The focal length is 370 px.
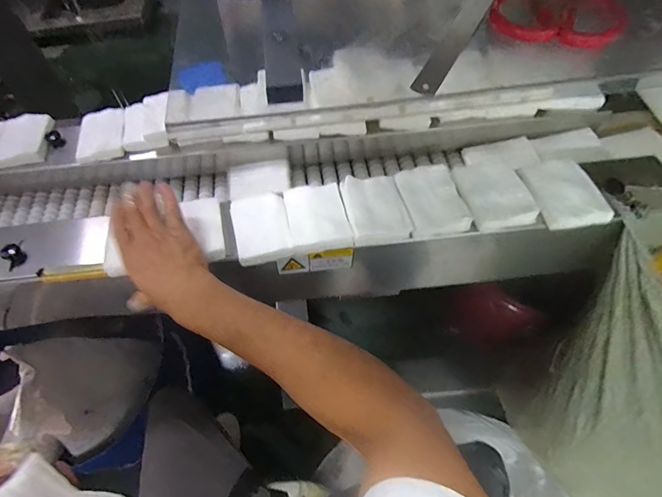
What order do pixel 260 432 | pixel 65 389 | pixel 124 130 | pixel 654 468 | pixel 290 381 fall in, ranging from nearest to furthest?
1. pixel 290 381
2. pixel 124 130
3. pixel 65 389
4. pixel 654 468
5. pixel 260 432

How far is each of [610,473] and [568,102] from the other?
0.744m

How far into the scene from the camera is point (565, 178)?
0.535m

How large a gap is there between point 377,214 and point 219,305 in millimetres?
232

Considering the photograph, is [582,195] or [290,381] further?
[582,195]

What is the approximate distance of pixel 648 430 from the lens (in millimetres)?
706

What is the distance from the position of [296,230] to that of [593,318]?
1.717ft

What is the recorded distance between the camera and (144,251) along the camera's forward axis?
1.335 feet

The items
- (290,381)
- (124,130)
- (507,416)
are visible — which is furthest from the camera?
(507,416)

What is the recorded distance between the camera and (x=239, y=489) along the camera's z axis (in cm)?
58.5

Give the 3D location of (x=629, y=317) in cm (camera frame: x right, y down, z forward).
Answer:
(42.6, 10.0, 59.7)

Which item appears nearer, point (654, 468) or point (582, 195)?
point (582, 195)

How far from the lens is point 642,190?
534mm

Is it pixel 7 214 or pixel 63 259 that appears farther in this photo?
pixel 7 214

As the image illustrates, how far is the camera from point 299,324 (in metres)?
0.363

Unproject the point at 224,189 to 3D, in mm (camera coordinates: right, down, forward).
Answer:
(-179, -98, 605)

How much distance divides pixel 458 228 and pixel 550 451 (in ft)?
2.307

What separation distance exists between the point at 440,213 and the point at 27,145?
69.9 cm

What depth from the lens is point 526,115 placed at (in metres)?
0.623

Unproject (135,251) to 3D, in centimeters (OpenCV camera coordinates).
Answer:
(-22.8, 0.3, 40.8)

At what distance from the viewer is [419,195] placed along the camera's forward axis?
1.659 feet

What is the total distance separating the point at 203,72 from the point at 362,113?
0.624m

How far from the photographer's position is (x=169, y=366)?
3.000 feet
